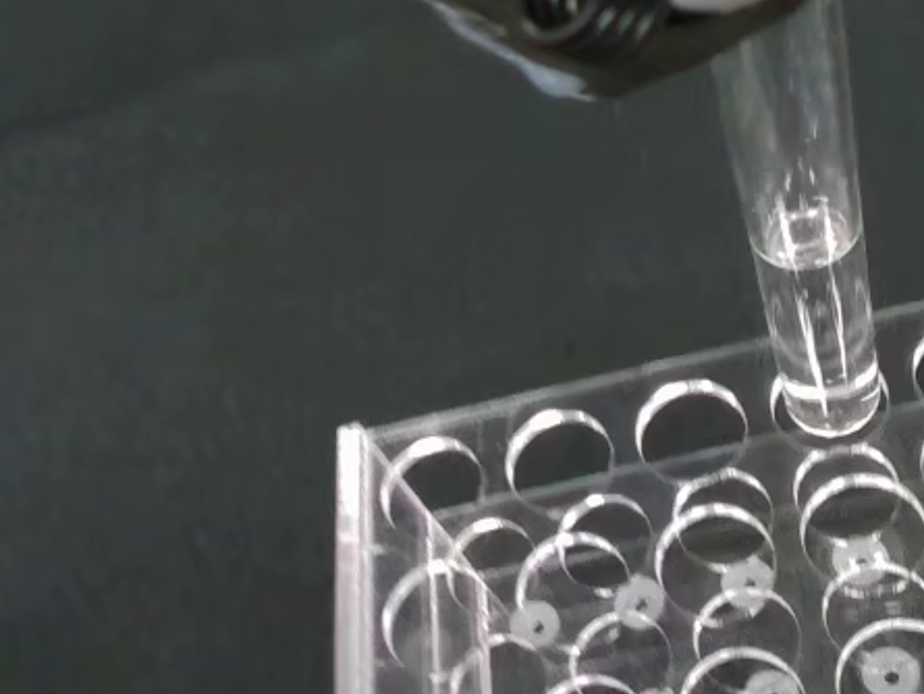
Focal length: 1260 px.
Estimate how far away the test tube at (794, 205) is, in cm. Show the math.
Real size ≈ 1.6 cm
Edges: (742, 211), (860, 199)
Apparent size = √((860 − 742)² + (211 − 199)²) = 119 px
Distance = focal length × real size ÷ apparent size = 1260 × 1.6 ÷ 119 = 16.9 cm
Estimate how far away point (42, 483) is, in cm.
35.1
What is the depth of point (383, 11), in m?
0.42
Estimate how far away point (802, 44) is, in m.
0.15
